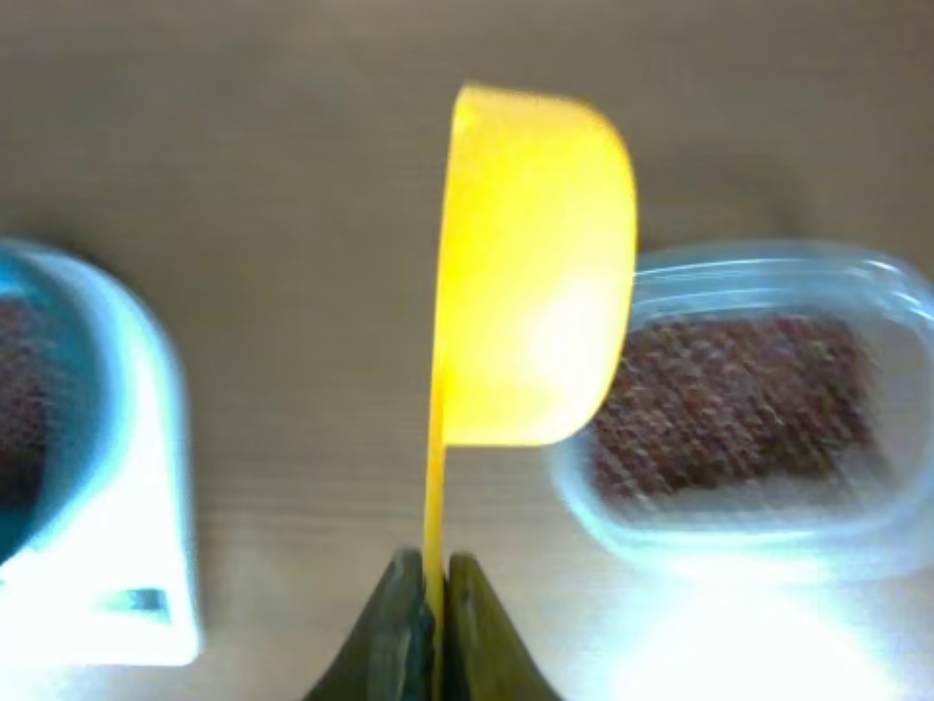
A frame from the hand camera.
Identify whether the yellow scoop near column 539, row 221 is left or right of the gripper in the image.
Right.
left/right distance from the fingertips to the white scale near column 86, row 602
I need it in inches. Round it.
8 in to the left.
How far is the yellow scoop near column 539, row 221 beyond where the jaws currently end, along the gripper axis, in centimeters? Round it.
3 cm.
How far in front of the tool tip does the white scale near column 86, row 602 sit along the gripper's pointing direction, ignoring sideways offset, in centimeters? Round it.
18 cm.
